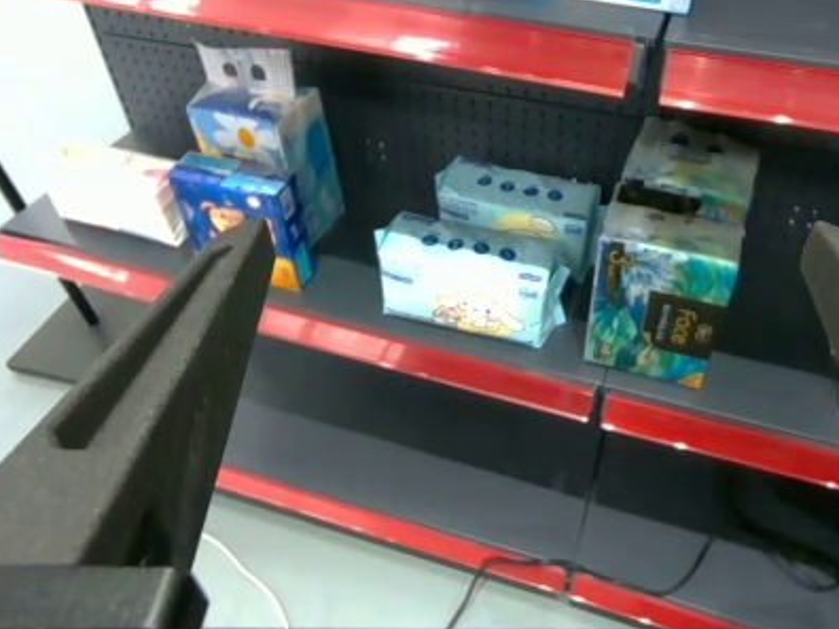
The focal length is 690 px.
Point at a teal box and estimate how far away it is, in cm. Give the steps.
Position in the image: (668, 263)
Edge pixels: (596, 268), (725, 305)
Size in the image = √((725 - 596)² + (305 - 268)²) = 134 px
Actual size ≈ 12.8 cm
Distance = focal length · actual size / size in the image = 690 · 12.8 / 134 = 65.9 cm
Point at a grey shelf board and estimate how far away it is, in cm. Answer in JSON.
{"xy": [776, 399], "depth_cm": 75.6}
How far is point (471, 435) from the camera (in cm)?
113.9
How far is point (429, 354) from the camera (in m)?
0.800
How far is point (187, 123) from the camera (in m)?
1.053
